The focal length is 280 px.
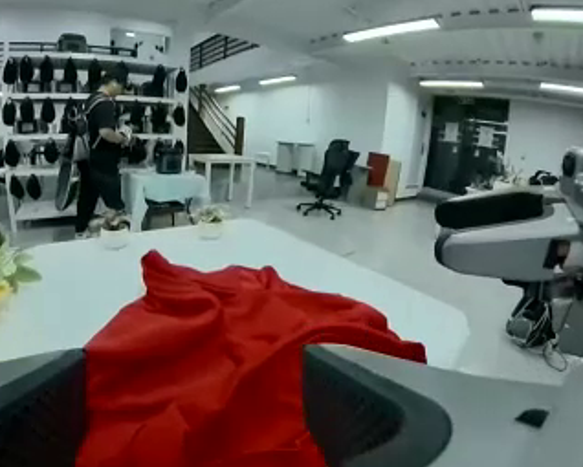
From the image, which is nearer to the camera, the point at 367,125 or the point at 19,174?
the point at 19,174

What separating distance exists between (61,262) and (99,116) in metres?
1.86

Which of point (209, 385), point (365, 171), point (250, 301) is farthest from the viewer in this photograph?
point (365, 171)

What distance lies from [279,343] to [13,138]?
305.3 centimetres

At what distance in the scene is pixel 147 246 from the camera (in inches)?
20.87

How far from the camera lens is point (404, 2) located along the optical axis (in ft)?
9.15

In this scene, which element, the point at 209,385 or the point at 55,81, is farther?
the point at 55,81

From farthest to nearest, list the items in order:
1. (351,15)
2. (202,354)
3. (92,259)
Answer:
1. (351,15)
2. (92,259)
3. (202,354)

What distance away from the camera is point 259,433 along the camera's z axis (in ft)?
0.67

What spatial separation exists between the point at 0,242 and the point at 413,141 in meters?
7.00

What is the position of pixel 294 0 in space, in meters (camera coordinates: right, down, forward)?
(0.227, -2.890, 2.894)

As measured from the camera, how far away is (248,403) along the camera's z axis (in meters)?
0.22

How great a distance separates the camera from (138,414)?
0.633ft

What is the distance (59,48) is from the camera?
171.3 centimetres

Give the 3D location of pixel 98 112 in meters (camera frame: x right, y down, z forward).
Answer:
(-1.414, -0.933, 1.616)

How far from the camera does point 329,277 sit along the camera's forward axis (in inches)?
21.62

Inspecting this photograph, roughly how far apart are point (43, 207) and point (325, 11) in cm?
436.3

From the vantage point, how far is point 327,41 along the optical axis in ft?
13.75

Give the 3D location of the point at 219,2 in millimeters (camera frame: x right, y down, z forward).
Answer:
(-734, -2993, 2817)

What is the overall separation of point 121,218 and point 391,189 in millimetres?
5680

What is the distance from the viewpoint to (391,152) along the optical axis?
219.91 inches

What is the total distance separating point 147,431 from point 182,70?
3.40 m

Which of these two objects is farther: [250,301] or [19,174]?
[19,174]
